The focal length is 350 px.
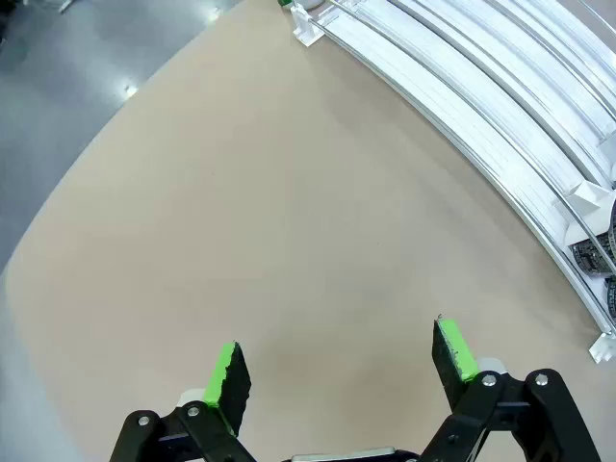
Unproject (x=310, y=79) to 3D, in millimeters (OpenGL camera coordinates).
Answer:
(2, 130, -271)

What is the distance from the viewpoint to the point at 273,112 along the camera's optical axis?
0.899 ft

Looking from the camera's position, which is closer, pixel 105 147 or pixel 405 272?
pixel 405 272

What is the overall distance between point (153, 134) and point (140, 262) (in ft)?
0.393

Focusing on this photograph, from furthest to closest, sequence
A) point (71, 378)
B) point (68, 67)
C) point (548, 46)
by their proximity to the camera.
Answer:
point (68, 67) → point (71, 378) → point (548, 46)

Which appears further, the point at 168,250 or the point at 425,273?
the point at 168,250

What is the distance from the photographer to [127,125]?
12.06 inches

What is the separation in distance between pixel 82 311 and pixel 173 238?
138mm

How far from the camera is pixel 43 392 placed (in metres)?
0.303

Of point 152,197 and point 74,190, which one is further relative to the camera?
point 74,190

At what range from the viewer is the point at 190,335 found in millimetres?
268

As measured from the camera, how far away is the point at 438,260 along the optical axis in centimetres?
23.6

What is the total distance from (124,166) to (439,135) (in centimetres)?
28.3

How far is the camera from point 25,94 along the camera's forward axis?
1676 millimetres

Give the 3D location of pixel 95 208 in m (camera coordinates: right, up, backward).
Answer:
(-0.212, 0.027, -0.304)

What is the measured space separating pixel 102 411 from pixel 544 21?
58.1cm

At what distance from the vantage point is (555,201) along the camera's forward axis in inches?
8.43

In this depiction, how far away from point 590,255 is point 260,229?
245mm

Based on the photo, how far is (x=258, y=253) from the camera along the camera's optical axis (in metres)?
0.264

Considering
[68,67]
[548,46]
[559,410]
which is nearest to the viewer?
[559,410]

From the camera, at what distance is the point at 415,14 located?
254 mm

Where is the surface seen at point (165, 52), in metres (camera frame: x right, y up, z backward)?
(-0.681, 0.875, -1.411)

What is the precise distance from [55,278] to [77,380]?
0.372 ft
